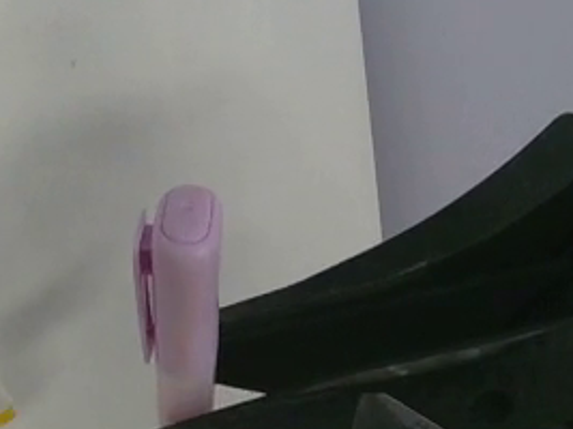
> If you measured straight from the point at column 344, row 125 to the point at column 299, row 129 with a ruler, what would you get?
3.7 inches
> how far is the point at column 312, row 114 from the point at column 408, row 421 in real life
18.1 inches
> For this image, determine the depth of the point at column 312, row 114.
22.6 inches
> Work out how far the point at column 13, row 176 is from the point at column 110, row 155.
2.5 inches
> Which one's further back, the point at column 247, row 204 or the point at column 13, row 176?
the point at column 247, row 204
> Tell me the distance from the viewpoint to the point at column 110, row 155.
13.6 inches
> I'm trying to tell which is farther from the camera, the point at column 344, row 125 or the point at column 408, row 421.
the point at column 344, row 125
